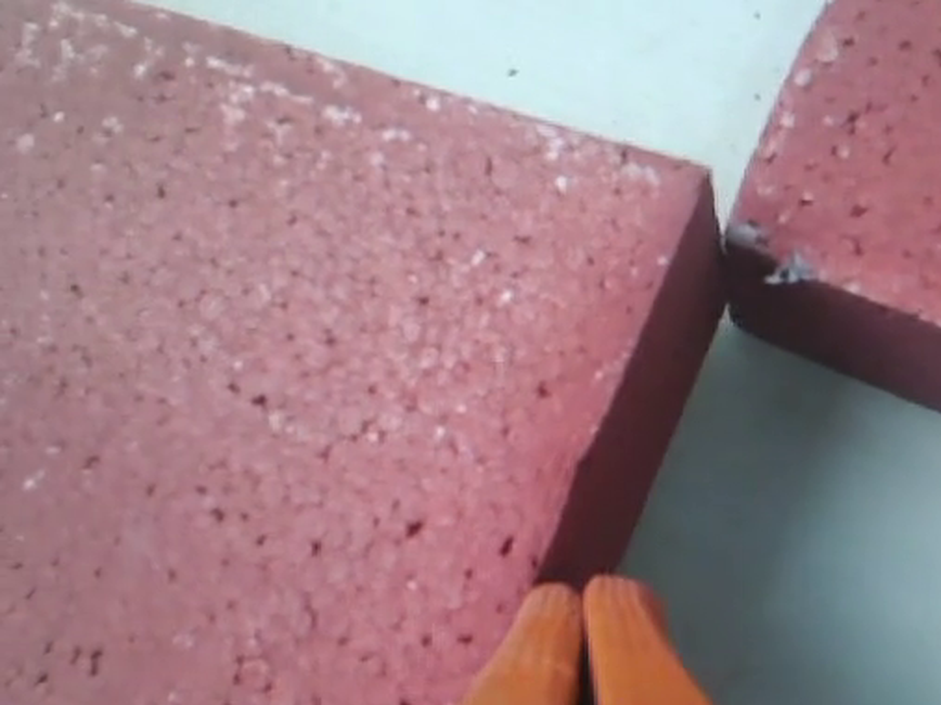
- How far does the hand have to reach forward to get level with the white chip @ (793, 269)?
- 3.8 centimeters
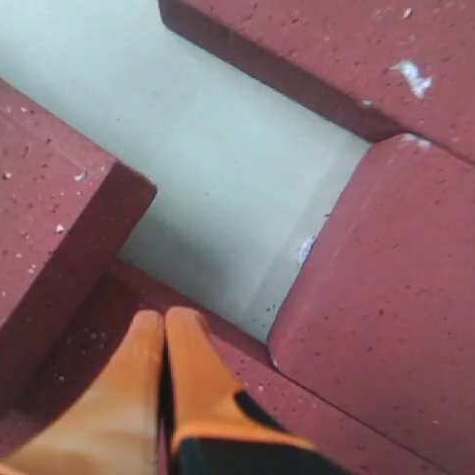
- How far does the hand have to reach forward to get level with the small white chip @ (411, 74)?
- 11.2 centimeters
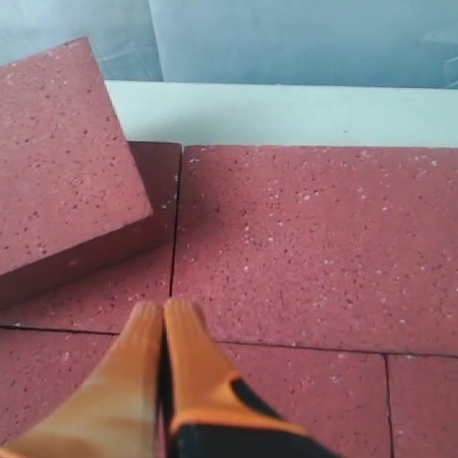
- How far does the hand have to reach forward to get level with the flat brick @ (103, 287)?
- 13.5 centimeters
